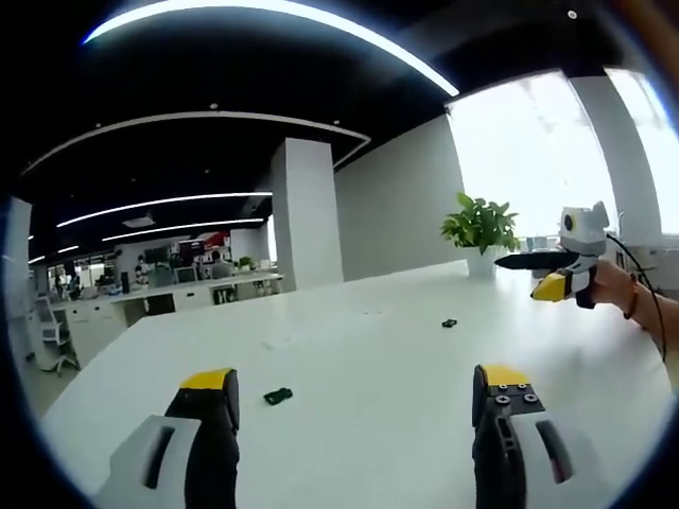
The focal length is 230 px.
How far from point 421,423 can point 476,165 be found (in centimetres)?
258.5

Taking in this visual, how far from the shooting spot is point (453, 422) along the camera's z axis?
143mm

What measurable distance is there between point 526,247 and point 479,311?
0.513 meters

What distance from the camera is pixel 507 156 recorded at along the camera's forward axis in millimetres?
1687

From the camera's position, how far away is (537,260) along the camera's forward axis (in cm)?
26.4

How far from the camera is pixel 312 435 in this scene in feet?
0.503

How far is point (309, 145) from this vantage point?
2774 millimetres

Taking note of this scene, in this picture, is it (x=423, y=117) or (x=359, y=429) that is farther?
(x=423, y=117)

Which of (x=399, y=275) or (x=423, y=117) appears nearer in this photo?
(x=399, y=275)

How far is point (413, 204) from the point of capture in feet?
8.889

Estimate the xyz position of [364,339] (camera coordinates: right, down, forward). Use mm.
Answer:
(24, 125, 367)

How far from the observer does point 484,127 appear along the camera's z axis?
1799 mm

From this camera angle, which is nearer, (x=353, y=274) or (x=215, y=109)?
(x=215, y=109)

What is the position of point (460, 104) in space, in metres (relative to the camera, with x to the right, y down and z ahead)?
(1.329, -1.943, 1.926)

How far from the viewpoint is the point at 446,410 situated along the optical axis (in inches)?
6.38

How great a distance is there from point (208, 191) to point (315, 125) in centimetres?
302.4

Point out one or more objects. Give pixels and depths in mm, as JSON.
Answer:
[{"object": "potted plant", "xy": [480, 228], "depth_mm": 798}, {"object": "white table", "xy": [351, 350], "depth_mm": 332}, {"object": "white pillar", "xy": [308, 212], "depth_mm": 2669}]

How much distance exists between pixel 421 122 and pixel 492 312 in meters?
2.900
